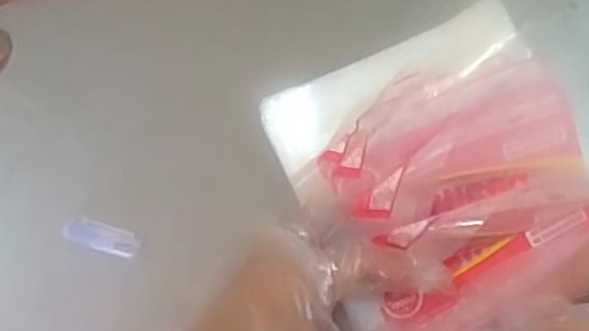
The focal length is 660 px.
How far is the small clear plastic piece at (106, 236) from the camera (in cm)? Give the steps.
Edges: (63, 226), (140, 250)
Physical size ~ 4.6 cm
Size in pixels = sqrt((140 - 63)**2 + (250 - 226)**2) = 81 px
Depth = focal length * physical size / size in pixels = 660 * 4.6 / 81 = 37.5 cm
